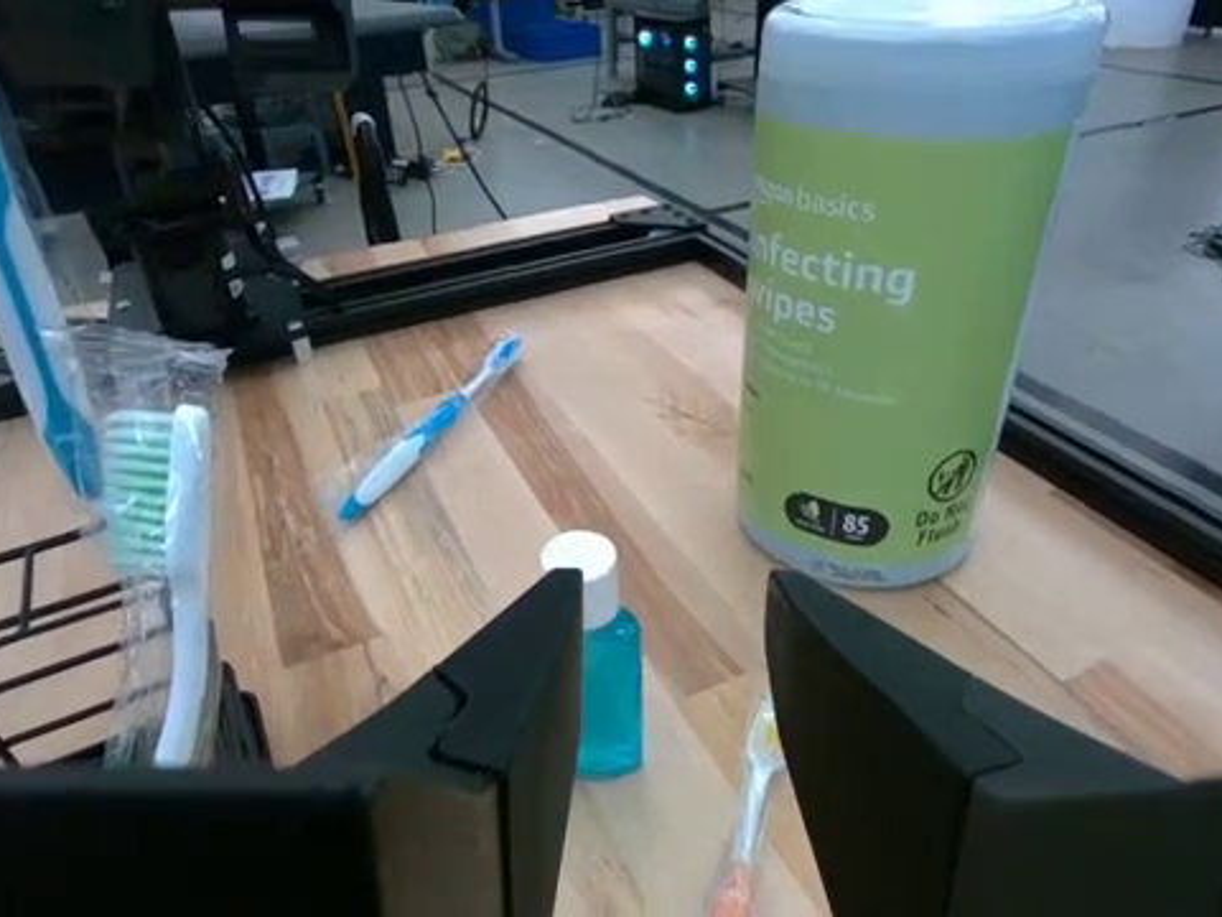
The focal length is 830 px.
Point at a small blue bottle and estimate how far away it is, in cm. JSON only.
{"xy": [604, 760], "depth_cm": 27.6}
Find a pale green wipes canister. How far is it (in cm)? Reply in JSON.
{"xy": [920, 90], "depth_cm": 23.9}
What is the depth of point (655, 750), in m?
0.289
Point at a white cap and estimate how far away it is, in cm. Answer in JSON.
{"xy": [591, 546], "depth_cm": 24.3}
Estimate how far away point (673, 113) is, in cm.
471.4
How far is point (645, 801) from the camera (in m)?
0.273
